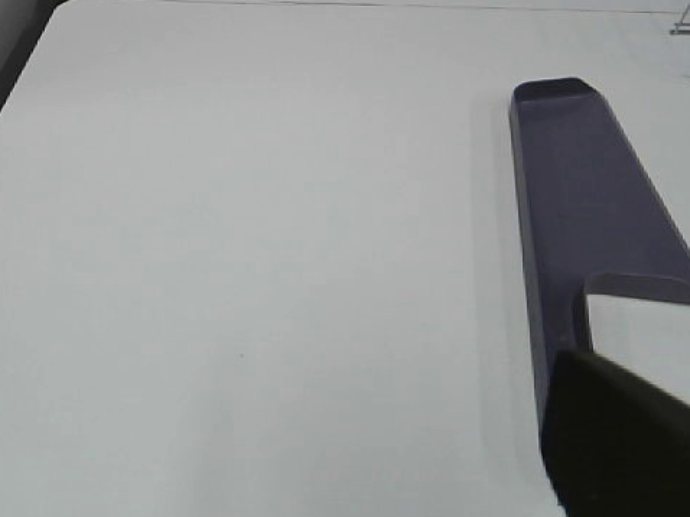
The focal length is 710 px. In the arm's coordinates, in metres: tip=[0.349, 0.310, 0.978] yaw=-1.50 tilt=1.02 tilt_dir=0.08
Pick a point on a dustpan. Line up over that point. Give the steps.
Dustpan: pixel (596, 207)
Going straight down, the gripper lands: below the image
Error right in the image ≈ 0.234 m
Error up in the image ≈ 0.254 m
Image right, in the arm's axes = (cos(yaw), sin(yaw)) = (cos(-1.50), sin(-1.50)) = (0.071, -0.997)
Image up, in the arm's axes = (-sin(yaw), cos(yaw)) = (0.997, 0.071)
Move = error right × image right + error up × image up = 0.234 × (0.071, -0.997) + 0.254 × (0.997, 0.071) = (0.270, -0.215) m
Target = tip + move = (0.349, 0.310) + (0.270, -0.215) = (0.619, 0.095) m
Distance to move = √(0.270² + (-0.215)²) = 0.345 m
Lined up before the move (within 0.02 m)? 0.345 ≥ 0.02, so no
